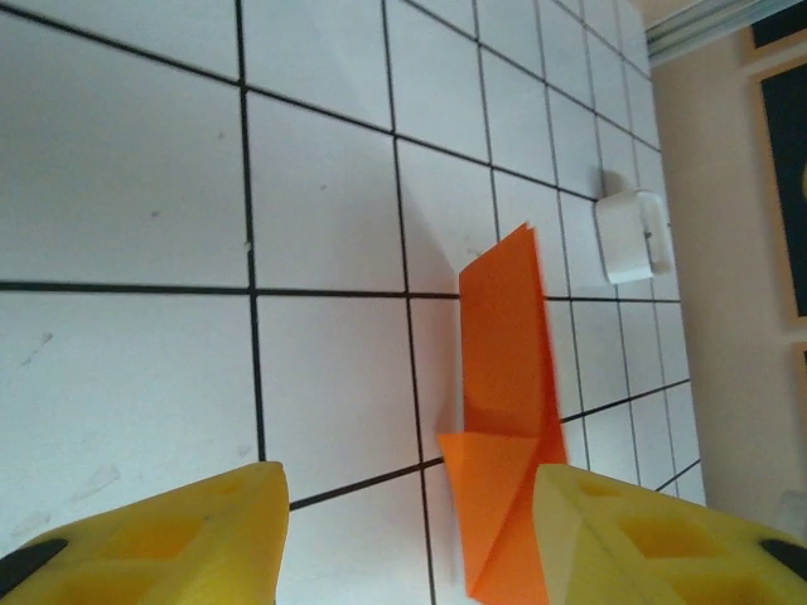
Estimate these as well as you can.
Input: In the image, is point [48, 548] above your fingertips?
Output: No.
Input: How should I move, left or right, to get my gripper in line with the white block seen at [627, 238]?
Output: Right.
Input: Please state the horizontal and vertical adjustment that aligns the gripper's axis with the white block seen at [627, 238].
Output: Right: 21.2 cm; down: 8.2 cm.
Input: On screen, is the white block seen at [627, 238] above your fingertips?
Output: Yes.
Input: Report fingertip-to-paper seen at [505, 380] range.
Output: 18.8 cm.
